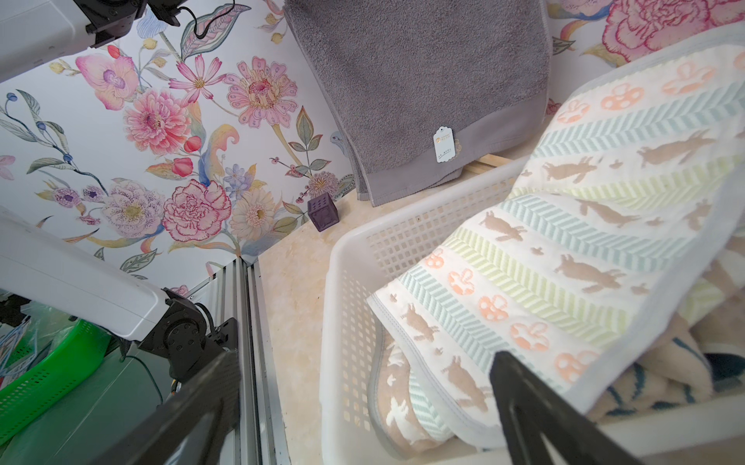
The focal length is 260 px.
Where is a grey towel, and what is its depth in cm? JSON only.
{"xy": [417, 66], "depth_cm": 47.2}
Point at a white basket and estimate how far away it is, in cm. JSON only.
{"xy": [384, 247], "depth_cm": 37.2}
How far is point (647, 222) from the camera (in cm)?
20.2
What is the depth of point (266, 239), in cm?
72.4
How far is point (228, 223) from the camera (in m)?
0.666
